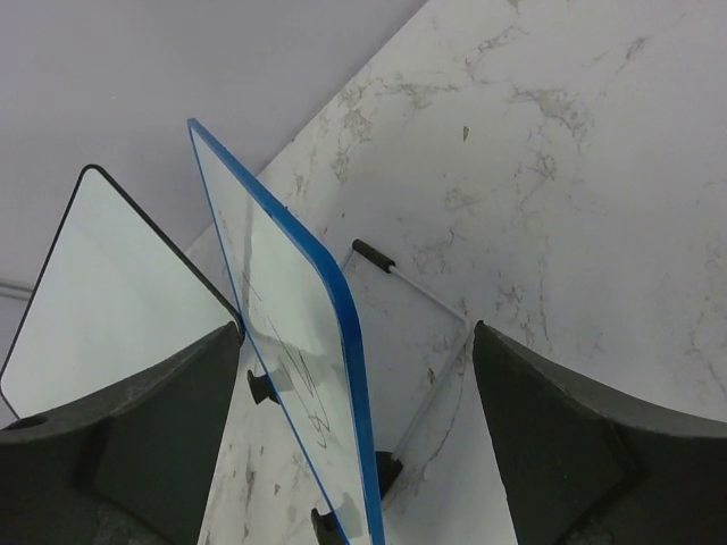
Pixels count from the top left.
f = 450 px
- Point column 442, row 362 closer than 0.2 meters to the lens?
A: No
B: Yes
- A
- How far is point column 274, row 269 from where the picture was taken?
A: 0.202 meters
B: 0.283 meters
C: 0.555 meters
D: 0.396 meters
- A
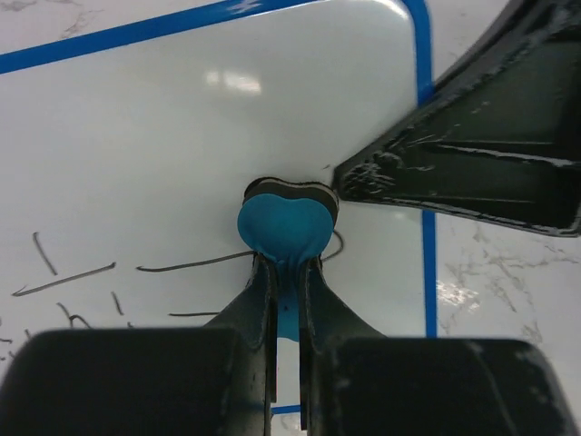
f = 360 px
- Point column 68, row 200 closer than 0.064 meters to the lens?
A: Yes
B: No
- B
- How far is the blue heart-shaped eraser seen at column 283, row 227 from where the picture was taken?
A: 0.127 meters
B: 0.063 meters
- A
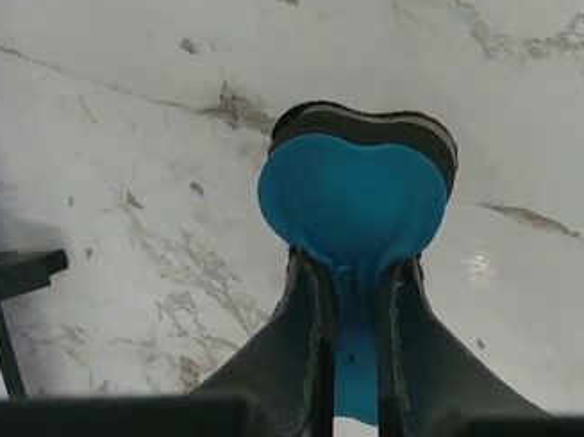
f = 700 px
- The blue heart-shaped eraser seen at column 352, row 189 closer than 0.2 meters to the lens?
A: No
B: Yes
- B
- How far is point column 520, row 330 from where the picture was taken?
A: 0.125 meters
B: 0.532 meters
C: 0.258 meters
D: 1.099 meters
- C
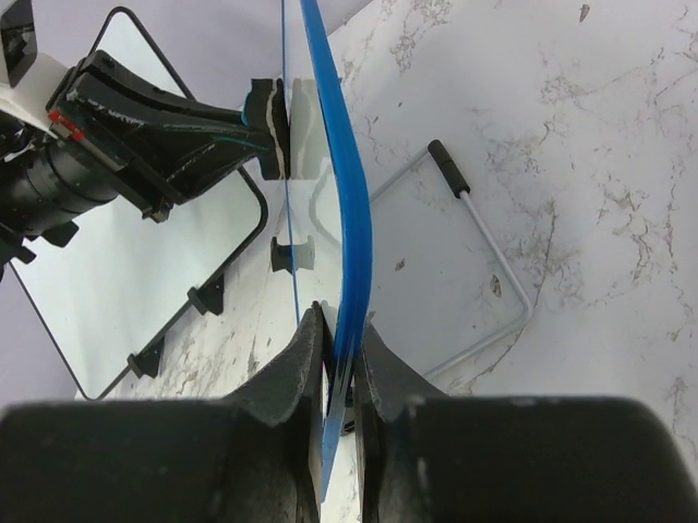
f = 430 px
- Point column 119, row 423 closer than 0.06 meters to the lens?
A: No
B: Yes
- B
- How far is point column 494, row 144 from where the picture was taken?
A: 0.870 meters
B: 0.269 meters
C: 0.150 meters
D: 0.484 meters
- B
